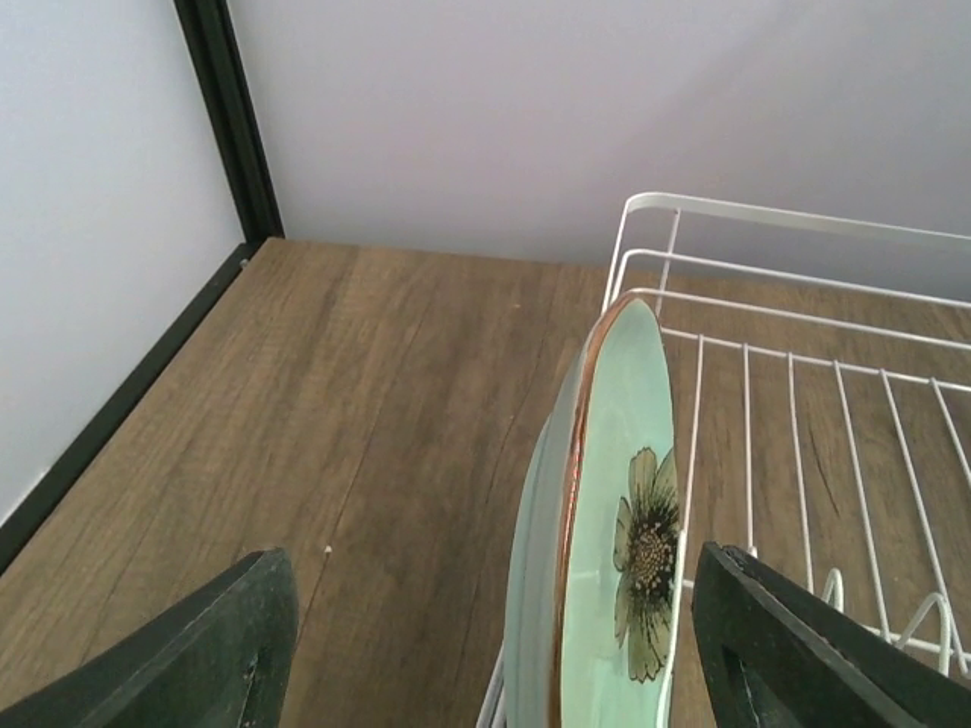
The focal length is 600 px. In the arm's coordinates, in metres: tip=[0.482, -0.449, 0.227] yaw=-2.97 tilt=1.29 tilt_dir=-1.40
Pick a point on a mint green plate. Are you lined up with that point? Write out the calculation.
Mint green plate: pixel (630, 501)
Spot straight below the gripper: (498, 688)
Offset right in the picture ≈ 0.055 m
Offset up in the picture ≈ 0.098 m
Picture right, in the arm's axes = (cos(yaw), sin(yaw)) = (cos(-2.97), sin(-2.97)) = (-0.985, -0.171)
Picture up, in the arm's axes = (-sin(yaw), cos(yaw)) = (0.171, -0.985)
Move = offset right × picture right + offset up × picture up = 0.055 × (-0.985, -0.171) + 0.098 × (0.171, -0.985) = (-0.037, -0.106) m
Target = tip + move = (0.482, -0.449) + (-0.037, -0.106) = (0.445, -0.555) m
Length of the move = √((-0.037)² + (-0.106)²) = 0.112 m
Lined up (within 0.02 m)? 0.112 ≥ 0.02, so no
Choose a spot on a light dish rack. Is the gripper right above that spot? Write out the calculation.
Light dish rack: pixel (786, 217)
Spot straight below the gripper: (498, 688)
Offset right in the picture ≈ 0.176 m
Offset up in the picture ≈ 0.278 m
Picture right, in the arm's axes = (cos(yaw), sin(yaw)) = (cos(-2.97), sin(-2.97)) = (-0.985, -0.171)
Picture up, in the arm's axes = (-sin(yaw), cos(yaw)) = (0.171, -0.985)
Move = offset right × picture right + offset up × picture up = 0.176 × (-0.985, -0.171) + 0.278 × (0.171, -0.985) = (-0.126, -0.304) m
Target = tip + move = (0.482, -0.449) + (-0.126, -0.304) = (0.356, -0.753) m
Length of the move = √((-0.126)² + (-0.304)²) = 0.329 m
Lined up (within 0.02 m)? 0.329 ≥ 0.02, so no
